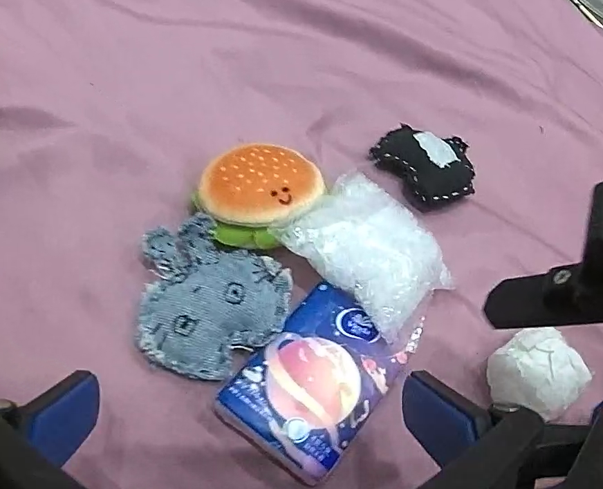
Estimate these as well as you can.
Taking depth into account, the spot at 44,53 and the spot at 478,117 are 26.8 centimeters apart.
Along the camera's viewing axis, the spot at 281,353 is 19.3 centimeters out.
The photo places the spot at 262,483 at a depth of 18.6 centimeters.
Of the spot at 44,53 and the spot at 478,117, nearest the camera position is the spot at 44,53.
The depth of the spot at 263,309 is 20.3 centimeters.
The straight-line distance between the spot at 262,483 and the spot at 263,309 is 7.0 centimeters.
